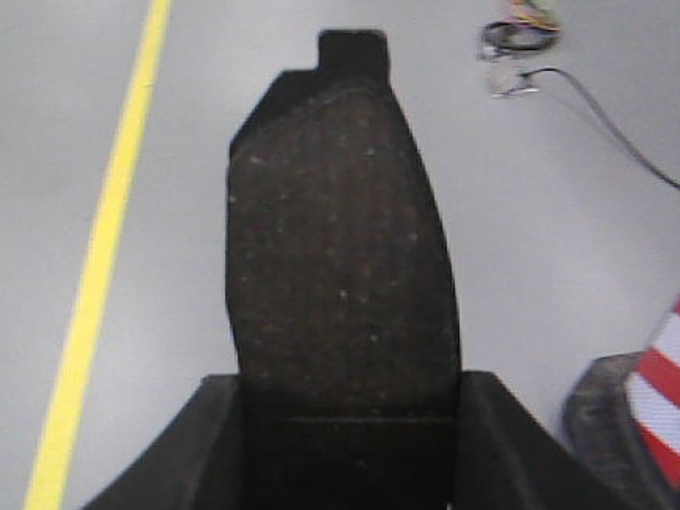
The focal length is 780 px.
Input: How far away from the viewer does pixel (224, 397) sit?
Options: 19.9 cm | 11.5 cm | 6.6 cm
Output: 11.5 cm
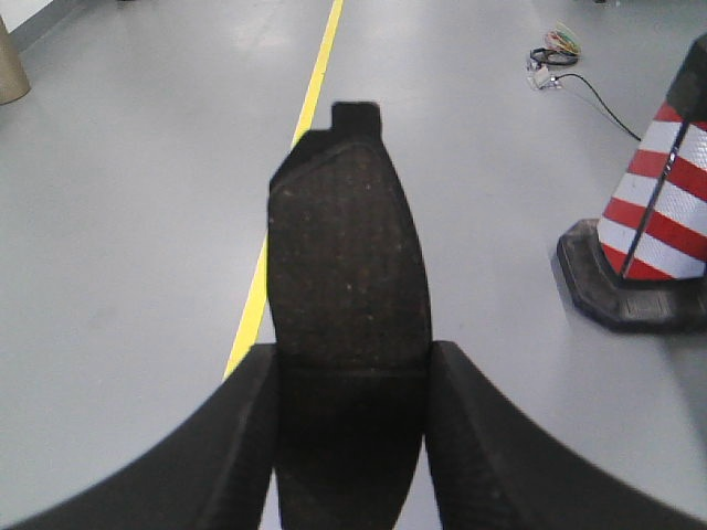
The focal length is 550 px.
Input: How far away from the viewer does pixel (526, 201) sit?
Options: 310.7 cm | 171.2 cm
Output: 171.2 cm
